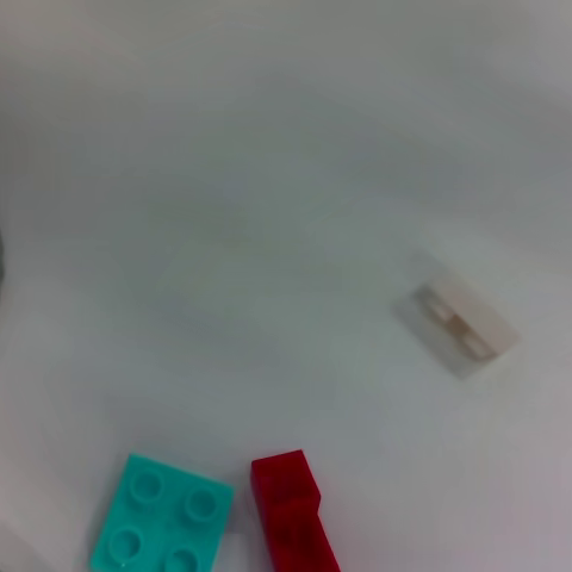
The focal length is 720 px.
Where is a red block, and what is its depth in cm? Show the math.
Location: (293, 513)
Edges: (263, 524), (318, 510)
Span in pixels = sqrt((318 - 263)^2 + (524 - 510)^2) = 57 px
Real span ≈ 1.6 cm
Distance = focal length * real span / span in pixels = 720 * 1.6 / 57 = 20.2 cm
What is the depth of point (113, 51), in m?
0.282
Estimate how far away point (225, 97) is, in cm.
27.7
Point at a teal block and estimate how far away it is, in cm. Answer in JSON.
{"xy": [161, 517], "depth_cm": 19.8}
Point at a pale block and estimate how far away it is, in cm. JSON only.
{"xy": [457, 325], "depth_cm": 23.9}
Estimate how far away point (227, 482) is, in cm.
21.3
